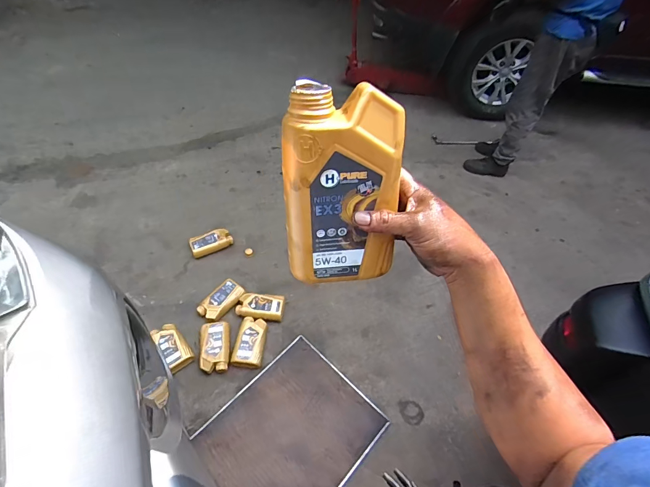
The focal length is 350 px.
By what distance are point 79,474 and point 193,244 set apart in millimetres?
1554

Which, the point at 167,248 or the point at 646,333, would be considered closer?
the point at 646,333

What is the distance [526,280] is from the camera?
1.935m

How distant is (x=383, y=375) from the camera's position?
1497mm

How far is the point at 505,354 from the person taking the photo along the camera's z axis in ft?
1.079

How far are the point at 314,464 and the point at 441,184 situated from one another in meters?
1.903

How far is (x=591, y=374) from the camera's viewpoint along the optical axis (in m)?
0.819

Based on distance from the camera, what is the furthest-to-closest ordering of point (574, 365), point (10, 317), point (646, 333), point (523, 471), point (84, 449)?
point (574, 365), point (646, 333), point (10, 317), point (84, 449), point (523, 471)

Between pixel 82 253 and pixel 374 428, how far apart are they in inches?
68.54

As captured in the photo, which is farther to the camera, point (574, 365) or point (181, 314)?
point (181, 314)

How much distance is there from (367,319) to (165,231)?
1220 millimetres

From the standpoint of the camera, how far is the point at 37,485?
32.2 centimetres

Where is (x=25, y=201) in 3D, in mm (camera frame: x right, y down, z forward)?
(-1837, -255, 2120)

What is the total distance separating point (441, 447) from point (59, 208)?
2369 mm

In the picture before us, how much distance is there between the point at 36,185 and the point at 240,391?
188.0cm

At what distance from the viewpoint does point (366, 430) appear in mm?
1345

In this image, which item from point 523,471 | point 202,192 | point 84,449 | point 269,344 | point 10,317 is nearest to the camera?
point 523,471

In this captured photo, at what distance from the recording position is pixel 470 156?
2.553m

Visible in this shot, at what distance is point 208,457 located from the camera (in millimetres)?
1237

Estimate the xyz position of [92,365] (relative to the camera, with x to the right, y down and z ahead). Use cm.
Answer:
(-29.6, 15.5, 43.9)

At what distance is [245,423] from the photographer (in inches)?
52.56

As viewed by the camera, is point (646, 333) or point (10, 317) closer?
point (10, 317)

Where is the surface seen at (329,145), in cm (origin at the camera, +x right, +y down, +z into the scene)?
(0.4, -8.6, 30.5)
